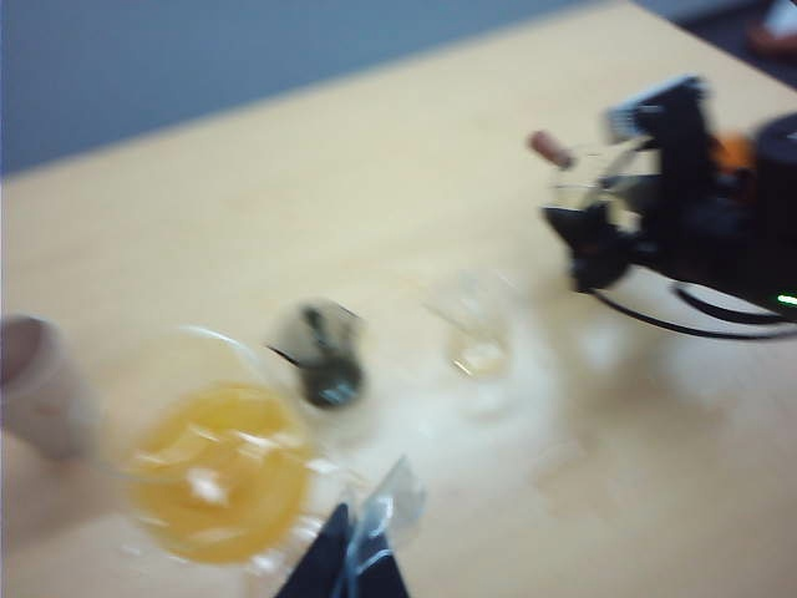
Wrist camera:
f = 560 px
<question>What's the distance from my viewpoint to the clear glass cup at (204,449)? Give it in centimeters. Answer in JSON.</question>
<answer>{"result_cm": 24.1}</answer>
